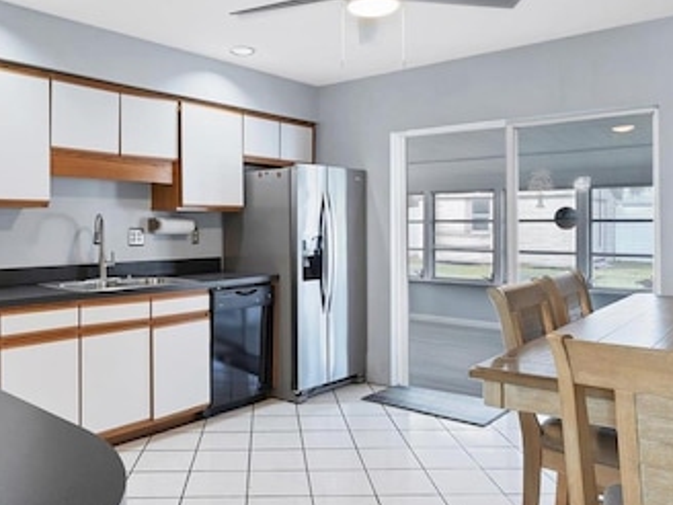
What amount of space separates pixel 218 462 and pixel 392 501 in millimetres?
931

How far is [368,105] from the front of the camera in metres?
4.87

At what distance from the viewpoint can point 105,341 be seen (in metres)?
3.25

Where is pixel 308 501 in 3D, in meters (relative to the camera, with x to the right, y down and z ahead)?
(-0.14, 1.10, 2.78)

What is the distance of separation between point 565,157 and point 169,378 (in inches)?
119

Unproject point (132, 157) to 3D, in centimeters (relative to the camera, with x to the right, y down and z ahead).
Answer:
(-128, -59, 373)

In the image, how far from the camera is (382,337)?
15.9 ft

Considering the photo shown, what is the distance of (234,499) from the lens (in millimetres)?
2766

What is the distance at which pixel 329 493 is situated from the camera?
2.87 metres

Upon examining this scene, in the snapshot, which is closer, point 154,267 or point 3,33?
point 3,33

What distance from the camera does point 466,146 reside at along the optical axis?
782 centimetres

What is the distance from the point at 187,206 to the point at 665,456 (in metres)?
3.32

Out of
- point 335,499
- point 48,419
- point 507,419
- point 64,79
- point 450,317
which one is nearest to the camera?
point 48,419

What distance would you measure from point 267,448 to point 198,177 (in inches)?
71.7

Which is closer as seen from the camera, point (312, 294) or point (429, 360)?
point (312, 294)

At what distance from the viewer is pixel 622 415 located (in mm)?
1279

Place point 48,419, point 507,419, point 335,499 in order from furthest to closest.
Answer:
point 507,419, point 335,499, point 48,419

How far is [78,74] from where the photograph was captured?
11.2ft

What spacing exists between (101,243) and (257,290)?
1087 mm

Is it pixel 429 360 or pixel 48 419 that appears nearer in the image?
pixel 48 419

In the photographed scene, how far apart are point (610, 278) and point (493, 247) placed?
2309 mm

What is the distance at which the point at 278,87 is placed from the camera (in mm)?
4760

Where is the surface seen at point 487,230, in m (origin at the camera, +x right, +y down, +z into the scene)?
(1.81, -0.27, 7.87)
